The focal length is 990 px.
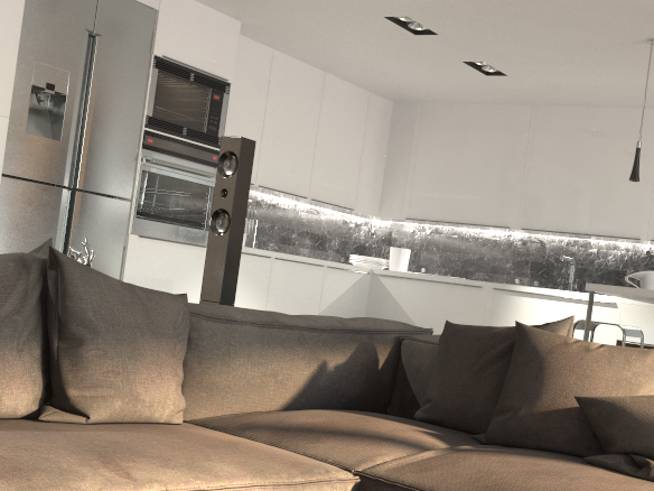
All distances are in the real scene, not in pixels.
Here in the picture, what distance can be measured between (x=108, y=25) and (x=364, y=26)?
1.54m

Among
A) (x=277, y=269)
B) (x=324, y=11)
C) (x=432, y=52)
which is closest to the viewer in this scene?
(x=324, y=11)

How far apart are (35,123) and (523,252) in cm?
404

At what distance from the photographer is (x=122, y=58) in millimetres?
6305

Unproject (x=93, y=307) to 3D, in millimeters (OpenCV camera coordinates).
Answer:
(-510, 142, 2345)

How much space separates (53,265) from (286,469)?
0.70 meters

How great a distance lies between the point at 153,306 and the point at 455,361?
2.93 ft

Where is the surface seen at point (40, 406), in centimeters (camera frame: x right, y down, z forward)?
(-62, 36, 232)

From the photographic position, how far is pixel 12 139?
580 centimetres

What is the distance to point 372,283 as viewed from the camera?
27.5ft

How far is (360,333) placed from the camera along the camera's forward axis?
128 inches

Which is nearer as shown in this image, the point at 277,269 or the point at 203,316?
the point at 203,316

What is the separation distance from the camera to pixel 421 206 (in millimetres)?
8588

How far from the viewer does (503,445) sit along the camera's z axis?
8.38ft

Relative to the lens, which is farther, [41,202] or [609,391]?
[41,202]

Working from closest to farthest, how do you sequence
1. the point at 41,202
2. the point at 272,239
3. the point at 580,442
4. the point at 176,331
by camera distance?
1. the point at 580,442
2. the point at 176,331
3. the point at 41,202
4. the point at 272,239

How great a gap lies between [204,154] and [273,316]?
394 centimetres

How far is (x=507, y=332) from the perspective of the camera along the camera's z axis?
2875mm

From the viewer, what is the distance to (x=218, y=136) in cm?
696

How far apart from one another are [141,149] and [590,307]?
9.71 feet

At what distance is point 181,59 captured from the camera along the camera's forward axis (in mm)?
6656

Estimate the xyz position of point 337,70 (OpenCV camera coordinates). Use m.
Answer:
(0.10, -1.38, 8.01)
